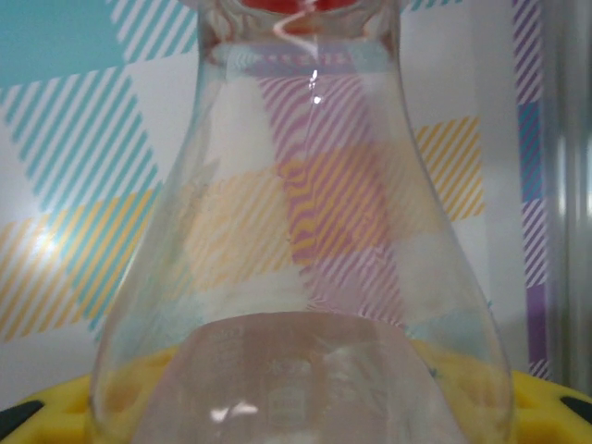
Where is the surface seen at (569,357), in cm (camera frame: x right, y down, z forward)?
(27.6, 13.3, 35.8)

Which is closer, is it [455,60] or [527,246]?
[455,60]

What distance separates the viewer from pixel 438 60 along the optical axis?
28.8 cm

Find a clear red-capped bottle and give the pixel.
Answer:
(296, 232)

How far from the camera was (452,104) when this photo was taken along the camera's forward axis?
0.298m

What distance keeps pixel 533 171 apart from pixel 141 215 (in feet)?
1.110

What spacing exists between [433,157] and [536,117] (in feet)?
0.331

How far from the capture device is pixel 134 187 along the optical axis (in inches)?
10.57

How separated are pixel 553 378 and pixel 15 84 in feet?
1.788

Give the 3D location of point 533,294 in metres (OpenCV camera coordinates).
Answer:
(0.239, 0.071, 0.357)

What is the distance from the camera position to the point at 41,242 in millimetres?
265

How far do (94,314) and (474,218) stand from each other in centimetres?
33.2

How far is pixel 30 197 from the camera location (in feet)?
0.845

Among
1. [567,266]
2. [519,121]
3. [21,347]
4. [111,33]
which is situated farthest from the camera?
[567,266]

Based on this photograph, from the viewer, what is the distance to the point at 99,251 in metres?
0.274

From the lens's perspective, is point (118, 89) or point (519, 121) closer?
point (118, 89)

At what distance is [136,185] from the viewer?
0.268m

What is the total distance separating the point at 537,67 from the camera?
0.302 meters
